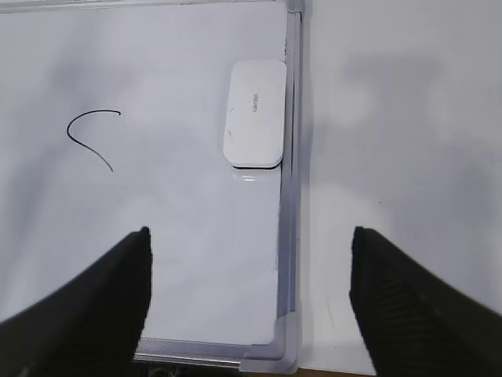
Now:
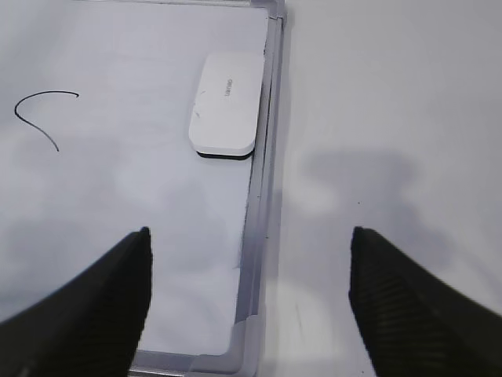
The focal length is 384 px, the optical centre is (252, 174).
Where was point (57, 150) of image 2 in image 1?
[111, 170]
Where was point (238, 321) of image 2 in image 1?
[279, 316]
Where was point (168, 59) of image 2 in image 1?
[195, 68]
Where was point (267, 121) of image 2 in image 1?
[292, 126]
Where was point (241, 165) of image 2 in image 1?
[271, 174]
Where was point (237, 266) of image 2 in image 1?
[275, 269]
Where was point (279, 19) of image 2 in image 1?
[298, 13]
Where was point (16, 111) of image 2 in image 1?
[68, 133]
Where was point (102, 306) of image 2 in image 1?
on the gripper
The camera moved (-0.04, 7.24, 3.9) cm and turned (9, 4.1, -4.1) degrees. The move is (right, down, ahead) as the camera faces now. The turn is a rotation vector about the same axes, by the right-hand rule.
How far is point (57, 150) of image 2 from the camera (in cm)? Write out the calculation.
Match in image 1: (111, 170)
Lens distortion: small
Corrected for the turn = (111, 170) rotated by (-9, -4.1, 4.1) degrees = (76, 220)
Parallax in y = 220 - 150 = 70 px
Pixels from centre = 220 - 174 = 46 px
Depth = (focal length * move down - pixels from centre * move ahead) / parallax = (384 * 7.24 - 46 * 3.9) / 70 = (2780.16 - 179.4) / 70 = 2600.76 / 70 = 37.2 cm
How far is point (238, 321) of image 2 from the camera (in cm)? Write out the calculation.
Match in image 1: (279, 316)
Lens distortion: small
Corrected for the turn = (279, 316) rotated by (-9, -4.1, 4.1) degrees = (239, 390)
Parallax in y = 390 - 321 = 69 px
Pixels from centre = 390 - 174 = 216 px
Depth = (focal length * move down - pixels from centre * move ahead) / parallax = (384 * 7.24 - 216 * 3.9) / 69 = (2780.16 - 842.4) / 69 = 1937.76 / 69 = 28.1 cm
